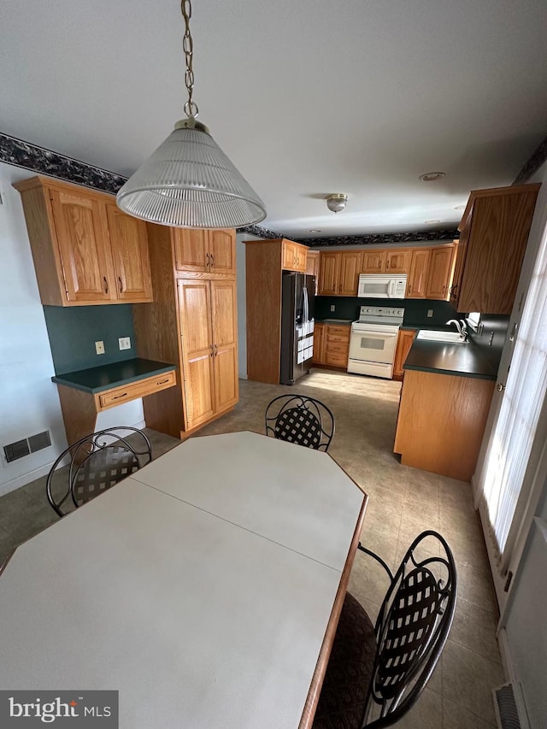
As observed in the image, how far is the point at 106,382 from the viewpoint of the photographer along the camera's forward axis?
2291 millimetres

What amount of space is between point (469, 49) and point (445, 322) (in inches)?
177

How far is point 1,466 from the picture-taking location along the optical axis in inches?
85.0

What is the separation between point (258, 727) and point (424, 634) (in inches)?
17.6

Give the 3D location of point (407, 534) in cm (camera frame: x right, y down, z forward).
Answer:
(88, 112, 189)

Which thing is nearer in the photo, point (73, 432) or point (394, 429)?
point (73, 432)

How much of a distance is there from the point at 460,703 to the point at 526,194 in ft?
8.67

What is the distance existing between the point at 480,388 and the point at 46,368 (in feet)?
11.4

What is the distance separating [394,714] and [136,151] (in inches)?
116

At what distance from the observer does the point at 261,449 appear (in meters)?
1.59

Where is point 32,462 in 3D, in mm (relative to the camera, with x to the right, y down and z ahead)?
(-1941, 793, 2330)

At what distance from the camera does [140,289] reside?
8.58 ft

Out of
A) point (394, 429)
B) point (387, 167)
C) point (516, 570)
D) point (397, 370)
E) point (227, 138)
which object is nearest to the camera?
point (516, 570)

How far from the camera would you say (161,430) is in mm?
3176

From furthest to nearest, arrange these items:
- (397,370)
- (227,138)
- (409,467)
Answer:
1. (397,370)
2. (409,467)
3. (227,138)

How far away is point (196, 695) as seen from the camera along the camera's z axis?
631 mm

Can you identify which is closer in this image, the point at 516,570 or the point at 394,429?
the point at 516,570

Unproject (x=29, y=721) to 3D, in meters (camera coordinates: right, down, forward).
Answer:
(-0.50, 0.73, 0.59)

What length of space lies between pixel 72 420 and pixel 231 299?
195 cm

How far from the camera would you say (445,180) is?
96.4 inches

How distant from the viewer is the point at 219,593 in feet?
2.76

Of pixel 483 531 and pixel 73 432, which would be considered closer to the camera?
pixel 483 531

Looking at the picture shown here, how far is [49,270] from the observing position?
81.4 inches
